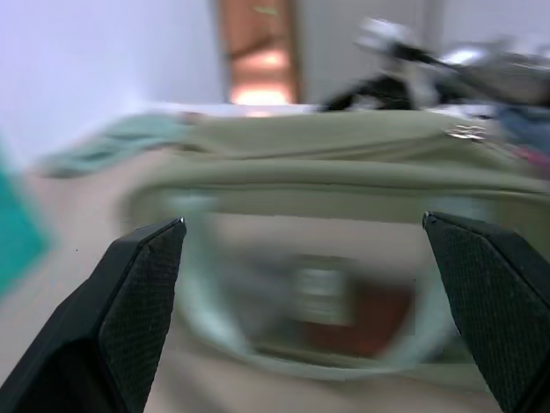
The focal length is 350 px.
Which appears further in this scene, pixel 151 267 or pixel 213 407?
pixel 213 407

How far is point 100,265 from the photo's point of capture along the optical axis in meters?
0.071

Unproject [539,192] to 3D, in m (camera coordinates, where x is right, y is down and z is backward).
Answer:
(0.113, -0.006, -0.148)

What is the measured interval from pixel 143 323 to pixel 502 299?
0.237 feet

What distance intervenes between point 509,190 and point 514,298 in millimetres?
105

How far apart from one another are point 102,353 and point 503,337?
0.074 metres

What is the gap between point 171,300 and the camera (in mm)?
88

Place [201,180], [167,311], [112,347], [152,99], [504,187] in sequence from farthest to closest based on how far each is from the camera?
[152,99]
[201,180]
[504,187]
[167,311]
[112,347]

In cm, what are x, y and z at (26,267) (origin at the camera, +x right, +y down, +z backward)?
(-26.9, 6.6, -37.2)

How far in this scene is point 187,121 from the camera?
0.718m

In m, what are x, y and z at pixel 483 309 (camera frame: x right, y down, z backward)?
(0.045, 0.022, -0.074)

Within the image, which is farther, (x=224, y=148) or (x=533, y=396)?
(x=224, y=148)

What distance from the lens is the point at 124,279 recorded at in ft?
0.216

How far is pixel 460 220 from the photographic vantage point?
0.290 ft

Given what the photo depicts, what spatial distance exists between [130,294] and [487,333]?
2.89 inches

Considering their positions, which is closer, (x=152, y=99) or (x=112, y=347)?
(x=112, y=347)

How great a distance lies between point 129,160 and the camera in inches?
23.75

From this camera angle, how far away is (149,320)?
0.074 meters

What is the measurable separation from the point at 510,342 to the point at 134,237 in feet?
0.267

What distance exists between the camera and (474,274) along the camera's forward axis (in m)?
0.077

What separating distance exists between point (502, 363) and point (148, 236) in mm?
79

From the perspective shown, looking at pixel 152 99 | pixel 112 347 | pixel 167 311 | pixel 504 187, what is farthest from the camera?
pixel 152 99

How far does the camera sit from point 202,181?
198 mm
